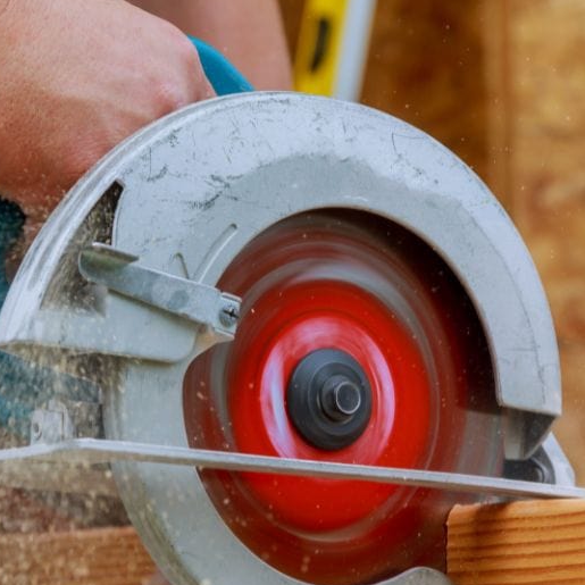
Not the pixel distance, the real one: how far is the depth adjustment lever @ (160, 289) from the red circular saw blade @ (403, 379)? 146 millimetres.
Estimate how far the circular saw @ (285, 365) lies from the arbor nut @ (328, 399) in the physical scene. 29 millimetres.
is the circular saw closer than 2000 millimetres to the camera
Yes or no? Yes.
